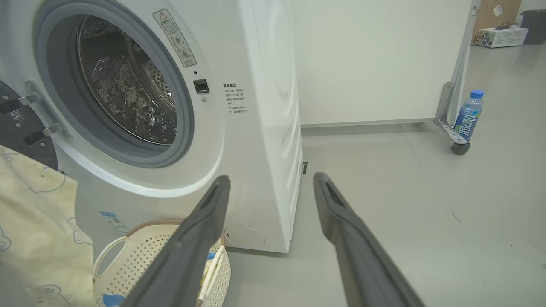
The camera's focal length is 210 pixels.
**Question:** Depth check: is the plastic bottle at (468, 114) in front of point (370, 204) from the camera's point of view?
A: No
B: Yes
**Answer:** A

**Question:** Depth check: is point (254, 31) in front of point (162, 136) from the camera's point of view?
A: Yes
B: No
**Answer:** A

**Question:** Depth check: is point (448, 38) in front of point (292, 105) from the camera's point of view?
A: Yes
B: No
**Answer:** B

